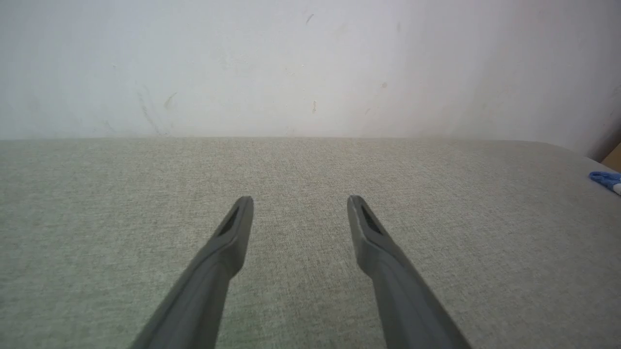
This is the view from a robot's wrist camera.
[INFO] 3D distance between the spot at (559, 151) and the spot at (289, 90): 0.41 m
[INFO] range to the pale wall at (290, 63): 0.38 m
